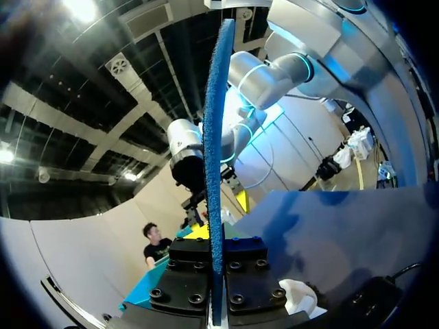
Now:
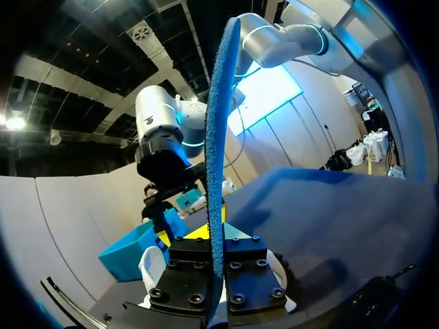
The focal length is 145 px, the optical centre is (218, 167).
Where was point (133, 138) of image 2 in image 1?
[120, 173]
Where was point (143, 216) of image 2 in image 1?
[146, 255]
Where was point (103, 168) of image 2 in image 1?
[94, 207]
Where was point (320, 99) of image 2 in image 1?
[300, 112]
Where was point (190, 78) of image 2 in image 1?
[169, 109]
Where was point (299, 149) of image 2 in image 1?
[287, 166]
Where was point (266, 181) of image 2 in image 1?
[267, 210]
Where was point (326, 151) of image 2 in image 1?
[314, 161]
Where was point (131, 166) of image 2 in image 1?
[123, 205]
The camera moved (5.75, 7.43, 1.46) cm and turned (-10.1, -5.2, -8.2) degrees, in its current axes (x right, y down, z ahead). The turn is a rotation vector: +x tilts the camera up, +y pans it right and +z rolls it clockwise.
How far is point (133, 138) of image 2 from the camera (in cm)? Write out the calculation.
Same point in image 1: (120, 173)
Lens distortion: too large to triangulate
Estimated depth: about 538.5 cm
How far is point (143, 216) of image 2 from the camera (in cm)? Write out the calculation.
Same point in image 1: (146, 255)
Lens distortion: too large to triangulate
Estimated depth: about 157.8 cm
